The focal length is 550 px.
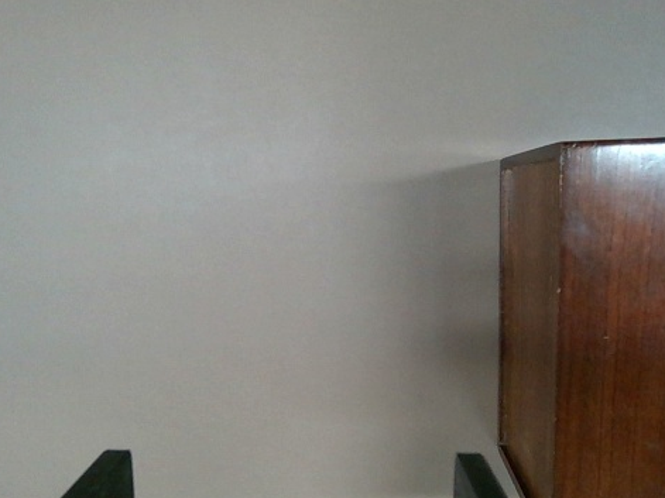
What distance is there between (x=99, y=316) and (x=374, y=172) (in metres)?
0.387

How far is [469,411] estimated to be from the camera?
0.652 meters

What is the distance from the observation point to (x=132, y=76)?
651mm

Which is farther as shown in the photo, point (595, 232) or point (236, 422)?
point (236, 422)

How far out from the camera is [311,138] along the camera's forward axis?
0.641 m

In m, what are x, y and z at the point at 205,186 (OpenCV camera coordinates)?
(-0.152, -0.074, 0.657)

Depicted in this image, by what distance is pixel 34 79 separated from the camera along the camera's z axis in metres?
0.662

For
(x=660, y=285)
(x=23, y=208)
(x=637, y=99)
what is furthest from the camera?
(x=23, y=208)

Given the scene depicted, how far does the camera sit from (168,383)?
0.684 meters

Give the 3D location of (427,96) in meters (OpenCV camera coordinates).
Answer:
(0.106, -0.171, 0.625)

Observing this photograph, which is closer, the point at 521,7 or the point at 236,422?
the point at 521,7

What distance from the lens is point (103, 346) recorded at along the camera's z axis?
0.686 m

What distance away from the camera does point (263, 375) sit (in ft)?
2.206

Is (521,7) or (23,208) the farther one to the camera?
(23,208)

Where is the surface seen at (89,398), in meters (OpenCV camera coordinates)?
(-0.315, 0.194, 0.695)

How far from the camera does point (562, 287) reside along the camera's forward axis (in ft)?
1.391

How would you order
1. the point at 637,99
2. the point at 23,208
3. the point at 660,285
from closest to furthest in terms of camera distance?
the point at 660,285 < the point at 637,99 < the point at 23,208

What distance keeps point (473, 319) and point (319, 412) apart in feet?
0.721

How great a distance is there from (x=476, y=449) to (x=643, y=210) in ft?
1.214

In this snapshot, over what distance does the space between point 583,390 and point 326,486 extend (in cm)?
37.5

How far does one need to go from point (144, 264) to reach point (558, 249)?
0.476m

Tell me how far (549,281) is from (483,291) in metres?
0.192

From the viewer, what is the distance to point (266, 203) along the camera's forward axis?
65.3 cm
